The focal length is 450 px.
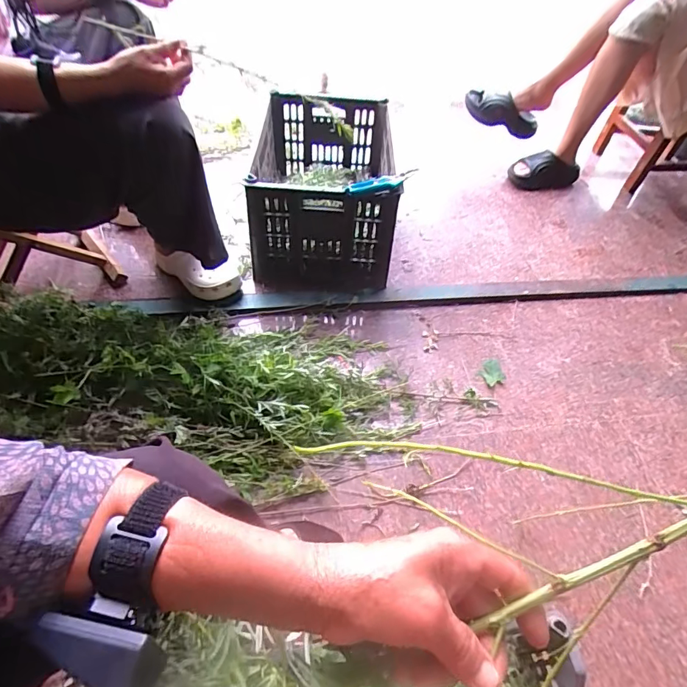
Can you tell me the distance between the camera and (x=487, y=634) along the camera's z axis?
257 mm

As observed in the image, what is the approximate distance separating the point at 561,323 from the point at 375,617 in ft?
3.38

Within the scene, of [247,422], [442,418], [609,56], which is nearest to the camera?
[247,422]

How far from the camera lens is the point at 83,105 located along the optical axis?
62.2 centimetres

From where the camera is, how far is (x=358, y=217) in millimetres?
933

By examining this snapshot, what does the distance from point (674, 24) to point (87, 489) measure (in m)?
1.53

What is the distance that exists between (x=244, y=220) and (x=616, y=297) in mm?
973

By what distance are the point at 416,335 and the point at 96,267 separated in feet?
2.45

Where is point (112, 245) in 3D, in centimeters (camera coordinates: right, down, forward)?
(-56.5, -23.9, 110.8)

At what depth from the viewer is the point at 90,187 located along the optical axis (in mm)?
728

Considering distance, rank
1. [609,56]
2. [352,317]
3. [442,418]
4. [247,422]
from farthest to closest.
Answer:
[609,56]
[352,317]
[442,418]
[247,422]

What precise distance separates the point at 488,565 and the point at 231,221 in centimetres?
106.5

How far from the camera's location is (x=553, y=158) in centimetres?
134.2

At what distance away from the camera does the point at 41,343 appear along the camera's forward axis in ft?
2.74

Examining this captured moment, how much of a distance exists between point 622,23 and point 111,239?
1372 mm

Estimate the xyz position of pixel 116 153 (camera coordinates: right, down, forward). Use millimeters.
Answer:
(-331, -277, 662)

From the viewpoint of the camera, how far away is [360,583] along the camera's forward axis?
0.781 feet

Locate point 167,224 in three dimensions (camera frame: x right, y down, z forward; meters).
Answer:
(-0.302, -0.205, 0.779)

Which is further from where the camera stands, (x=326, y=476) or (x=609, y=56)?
(x=609, y=56)

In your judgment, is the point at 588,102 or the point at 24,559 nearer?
the point at 24,559

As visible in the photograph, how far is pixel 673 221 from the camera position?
139.2 centimetres

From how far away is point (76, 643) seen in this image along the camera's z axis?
24.4cm
